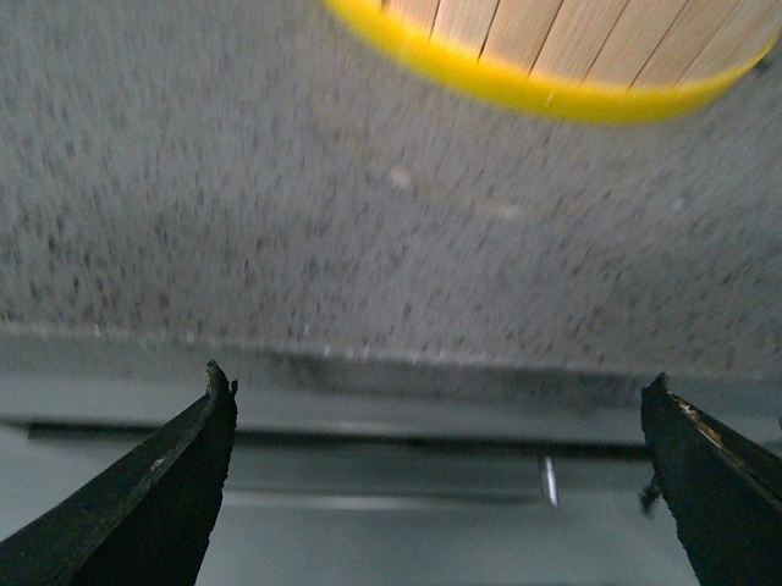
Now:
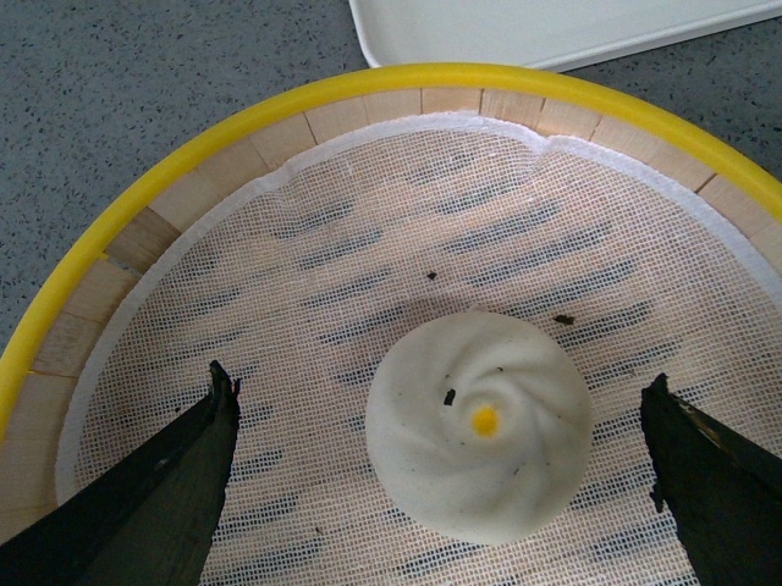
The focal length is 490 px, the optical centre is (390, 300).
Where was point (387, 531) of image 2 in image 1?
out of view
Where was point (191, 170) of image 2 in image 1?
out of view
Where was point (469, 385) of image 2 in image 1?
out of view
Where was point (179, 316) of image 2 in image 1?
out of view
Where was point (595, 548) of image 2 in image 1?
out of view
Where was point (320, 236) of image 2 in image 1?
out of view
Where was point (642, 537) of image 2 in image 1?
out of view
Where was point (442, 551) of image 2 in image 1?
out of view
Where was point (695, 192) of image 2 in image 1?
out of view
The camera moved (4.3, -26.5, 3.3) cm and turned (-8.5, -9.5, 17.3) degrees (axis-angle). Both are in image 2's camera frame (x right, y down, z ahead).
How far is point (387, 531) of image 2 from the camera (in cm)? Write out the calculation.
Same point in image 1: out of view, so can't triangulate
Depth by eye ≈ 13.4 cm
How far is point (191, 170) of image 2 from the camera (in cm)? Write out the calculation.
Same point in image 1: out of view, so can't triangulate
Depth by eye ≈ 13.6 cm
